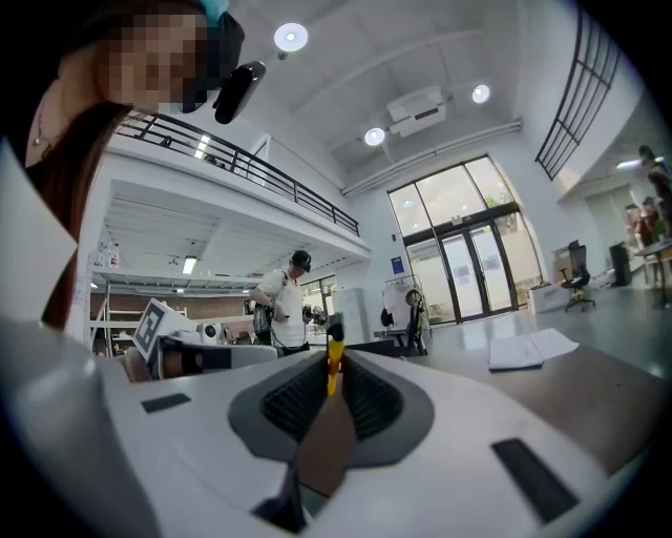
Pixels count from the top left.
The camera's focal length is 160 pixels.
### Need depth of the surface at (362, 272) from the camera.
It's roughly 4.57 m from the lens.

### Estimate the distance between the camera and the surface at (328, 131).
Roughly 3.46 m.

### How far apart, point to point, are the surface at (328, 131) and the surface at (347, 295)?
Roughly 4.55 m in a straight line.

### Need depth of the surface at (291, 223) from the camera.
2.31 m.

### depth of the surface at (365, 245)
The surface at (365, 245) sits about 4.22 m away.

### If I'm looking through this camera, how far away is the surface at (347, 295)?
Roughly 4.38 m from the viewpoint.

